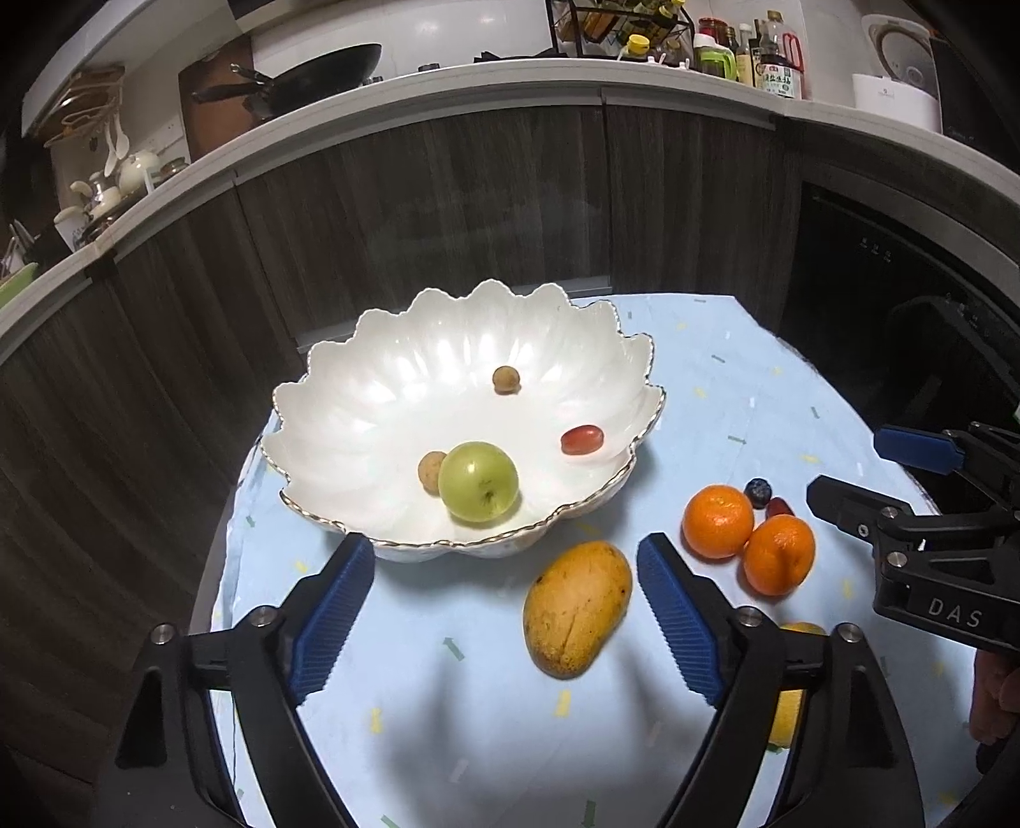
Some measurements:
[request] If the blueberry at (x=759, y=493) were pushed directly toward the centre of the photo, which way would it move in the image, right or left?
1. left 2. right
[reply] 1. left
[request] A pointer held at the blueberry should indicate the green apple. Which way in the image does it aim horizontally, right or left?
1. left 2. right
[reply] 1. left
